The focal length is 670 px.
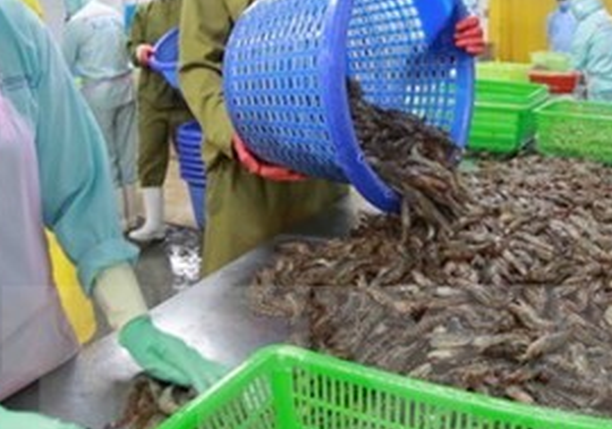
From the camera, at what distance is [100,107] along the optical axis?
829 cm

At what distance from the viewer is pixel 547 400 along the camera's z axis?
1812 millimetres

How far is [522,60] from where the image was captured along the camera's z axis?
1499 cm

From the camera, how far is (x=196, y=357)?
78.2 inches

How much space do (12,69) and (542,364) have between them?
6.00 feet

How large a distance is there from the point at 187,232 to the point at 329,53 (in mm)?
6455

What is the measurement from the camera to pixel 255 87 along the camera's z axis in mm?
2625

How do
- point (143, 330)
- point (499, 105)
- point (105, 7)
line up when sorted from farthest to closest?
point (105, 7), point (499, 105), point (143, 330)

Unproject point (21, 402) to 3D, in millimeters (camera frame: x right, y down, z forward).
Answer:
(-741, 511, 2031)

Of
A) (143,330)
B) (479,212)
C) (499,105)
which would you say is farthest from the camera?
(499,105)

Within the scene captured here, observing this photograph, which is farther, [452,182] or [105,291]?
[452,182]

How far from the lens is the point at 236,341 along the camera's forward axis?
2272mm

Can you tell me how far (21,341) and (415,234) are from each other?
1423mm

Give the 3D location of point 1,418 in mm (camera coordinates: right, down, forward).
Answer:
(-626, 436, 1609)

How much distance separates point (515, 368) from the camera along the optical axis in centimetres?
193

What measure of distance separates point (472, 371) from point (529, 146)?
11.3 feet

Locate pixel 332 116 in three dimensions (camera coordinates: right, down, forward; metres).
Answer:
(0.10, -0.31, 2.16)

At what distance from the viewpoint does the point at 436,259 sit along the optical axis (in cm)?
266

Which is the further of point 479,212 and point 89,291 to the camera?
point 479,212

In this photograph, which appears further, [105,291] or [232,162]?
[232,162]

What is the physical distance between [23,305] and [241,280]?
0.73 m

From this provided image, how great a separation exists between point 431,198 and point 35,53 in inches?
58.1

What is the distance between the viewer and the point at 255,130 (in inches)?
108
